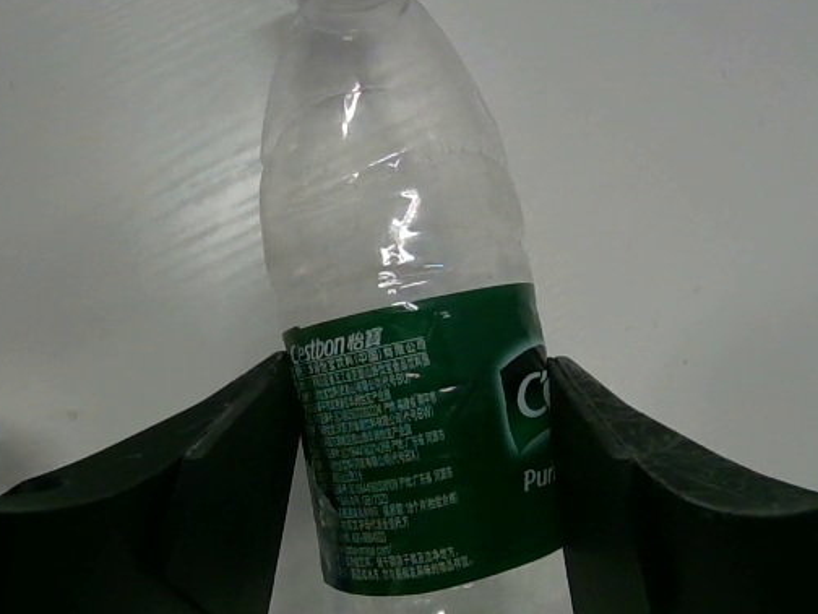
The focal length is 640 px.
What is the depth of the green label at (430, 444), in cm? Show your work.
Real size ≈ 5.3 cm
Endpoints: (408, 304), (453, 585)
Size in pixels = sqrt((453 - 408)^2 + (585 - 304)^2) = 285 px
Distance = focal length * real size / size in pixels = 640 * 5.3 / 285 = 11.9 cm
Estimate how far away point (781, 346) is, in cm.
22.2
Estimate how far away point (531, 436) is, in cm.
12.1
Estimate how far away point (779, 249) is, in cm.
22.5
